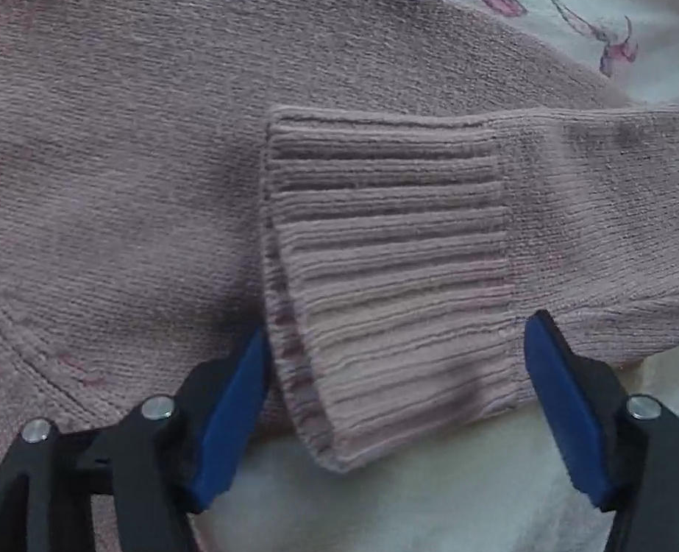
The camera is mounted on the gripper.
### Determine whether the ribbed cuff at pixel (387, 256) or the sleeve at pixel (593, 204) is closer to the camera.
the ribbed cuff

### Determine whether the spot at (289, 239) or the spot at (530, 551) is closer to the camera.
the spot at (289, 239)

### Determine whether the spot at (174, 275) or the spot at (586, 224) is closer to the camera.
the spot at (174, 275)

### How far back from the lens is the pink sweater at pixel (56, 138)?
101 mm

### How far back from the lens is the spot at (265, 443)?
120 mm

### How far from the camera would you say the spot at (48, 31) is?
97 mm

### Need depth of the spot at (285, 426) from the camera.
121 mm

